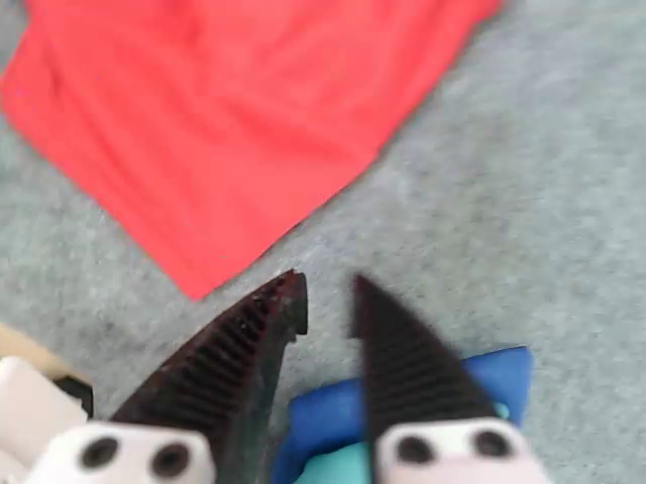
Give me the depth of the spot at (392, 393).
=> ~8.8 cm
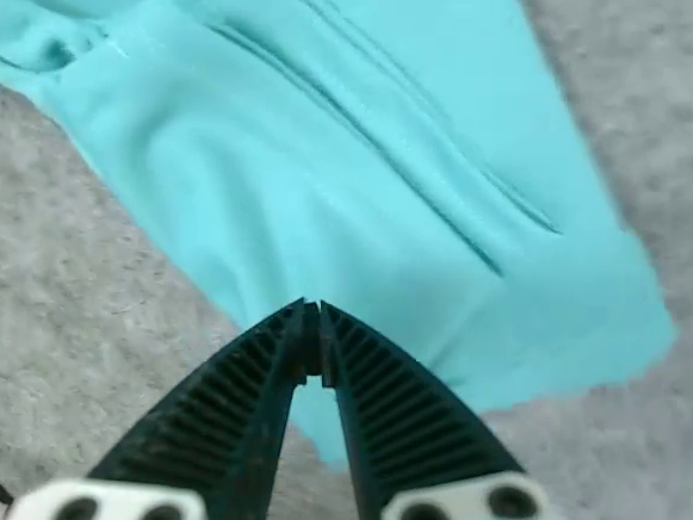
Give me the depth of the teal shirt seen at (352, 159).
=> ~15.6 cm
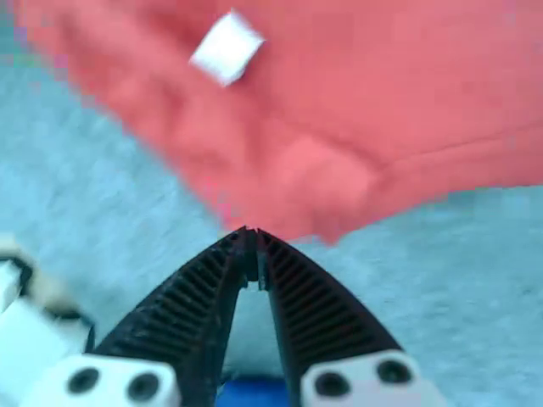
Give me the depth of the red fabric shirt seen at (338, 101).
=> ~16.7 cm
